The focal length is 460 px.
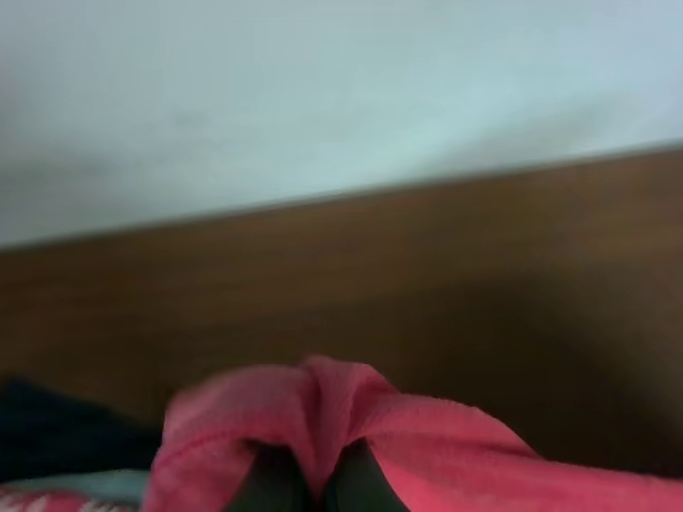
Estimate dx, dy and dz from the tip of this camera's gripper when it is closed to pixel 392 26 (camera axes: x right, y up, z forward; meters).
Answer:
(0.050, 0.239, 0.318)

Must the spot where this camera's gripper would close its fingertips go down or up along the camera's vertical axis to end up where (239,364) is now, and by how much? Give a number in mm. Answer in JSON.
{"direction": "down", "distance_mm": 92}

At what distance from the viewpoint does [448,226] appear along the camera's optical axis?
609mm

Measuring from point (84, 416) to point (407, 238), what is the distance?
0.43 meters

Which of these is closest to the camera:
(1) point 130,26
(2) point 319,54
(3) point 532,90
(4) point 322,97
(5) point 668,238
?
(1) point 130,26

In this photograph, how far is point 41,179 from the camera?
502 mm

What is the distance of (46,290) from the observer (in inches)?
22.62

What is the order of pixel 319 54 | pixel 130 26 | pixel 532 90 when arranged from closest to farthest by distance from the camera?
pixel 130 26 < pixel 319 54 < pixel 532 90

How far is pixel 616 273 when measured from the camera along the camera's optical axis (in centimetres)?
57.5

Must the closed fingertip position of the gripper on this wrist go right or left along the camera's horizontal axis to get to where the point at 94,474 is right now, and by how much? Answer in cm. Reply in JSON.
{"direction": "left", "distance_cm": 21.9}

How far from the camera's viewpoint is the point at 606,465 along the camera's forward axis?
0.48m

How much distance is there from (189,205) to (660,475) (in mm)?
601

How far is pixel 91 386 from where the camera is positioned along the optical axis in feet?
1.70

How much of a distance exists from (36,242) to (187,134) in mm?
295

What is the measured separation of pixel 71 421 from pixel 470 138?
1.835ft

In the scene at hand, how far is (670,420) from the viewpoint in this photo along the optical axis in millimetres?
497

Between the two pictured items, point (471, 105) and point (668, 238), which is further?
point (668, 238)

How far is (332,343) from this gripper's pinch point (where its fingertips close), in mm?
449

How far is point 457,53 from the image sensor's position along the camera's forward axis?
0.45 meters

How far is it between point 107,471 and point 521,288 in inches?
19.18

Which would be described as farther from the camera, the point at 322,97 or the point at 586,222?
the point at 586,222

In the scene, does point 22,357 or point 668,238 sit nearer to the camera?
point 22,357

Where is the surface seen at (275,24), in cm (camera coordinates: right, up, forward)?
(-5.7, 19.8, 39.1)

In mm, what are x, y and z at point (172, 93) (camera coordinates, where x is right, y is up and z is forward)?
(-161, 156, 433)

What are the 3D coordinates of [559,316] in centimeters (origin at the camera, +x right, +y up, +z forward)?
(25.5, -7.1, 55.1)

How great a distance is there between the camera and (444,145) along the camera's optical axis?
1.871 feet

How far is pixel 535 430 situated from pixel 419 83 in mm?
382
